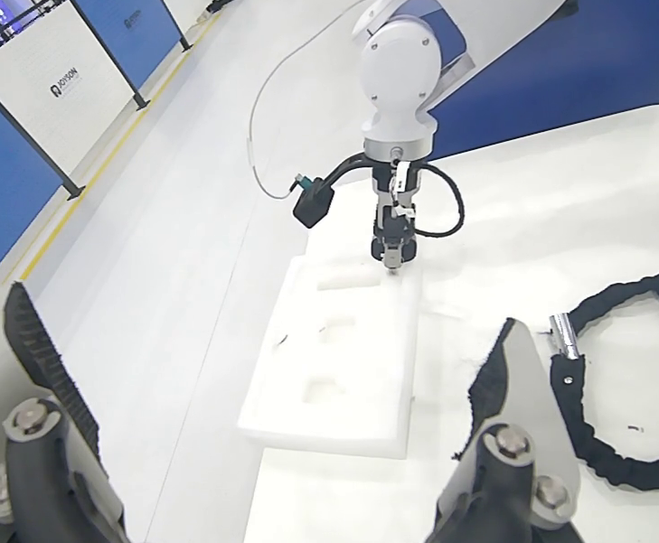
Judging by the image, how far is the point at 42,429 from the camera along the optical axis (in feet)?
0.244

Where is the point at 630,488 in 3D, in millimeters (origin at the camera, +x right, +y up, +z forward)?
(258, -185, 375)

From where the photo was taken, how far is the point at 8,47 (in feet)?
9.552

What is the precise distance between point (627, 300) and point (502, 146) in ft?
1.218

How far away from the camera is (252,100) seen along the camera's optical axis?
123.62 inches

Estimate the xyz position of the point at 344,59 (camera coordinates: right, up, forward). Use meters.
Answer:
(0.098, 1.404, 2.968)

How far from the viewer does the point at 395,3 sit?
40.0 centimetres

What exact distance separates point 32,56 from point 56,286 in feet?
6.571

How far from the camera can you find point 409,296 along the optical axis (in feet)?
1.893

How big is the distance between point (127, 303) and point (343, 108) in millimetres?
1580

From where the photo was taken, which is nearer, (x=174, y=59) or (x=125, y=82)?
(x=125, y=82)

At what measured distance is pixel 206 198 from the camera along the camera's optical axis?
238.7cm

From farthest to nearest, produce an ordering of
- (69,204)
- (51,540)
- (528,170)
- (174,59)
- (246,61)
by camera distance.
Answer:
1. (174,59)
2. (246,61)
3. (69,204)
4. (528,170)
5. (51,540)

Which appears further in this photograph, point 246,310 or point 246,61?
point 246,61

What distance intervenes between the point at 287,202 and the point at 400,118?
164.0cm

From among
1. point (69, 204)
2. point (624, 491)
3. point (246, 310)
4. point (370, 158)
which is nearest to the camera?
point (624, 491)

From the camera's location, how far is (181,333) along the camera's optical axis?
5.501 feet

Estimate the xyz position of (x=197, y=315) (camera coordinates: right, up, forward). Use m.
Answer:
(-0.539, -0.180, 1.724)

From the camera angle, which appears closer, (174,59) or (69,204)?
(69,204)

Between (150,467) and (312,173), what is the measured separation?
4.865 ft

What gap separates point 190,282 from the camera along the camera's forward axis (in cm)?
189.7

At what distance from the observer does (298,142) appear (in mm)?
2435

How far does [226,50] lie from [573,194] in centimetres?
451.1
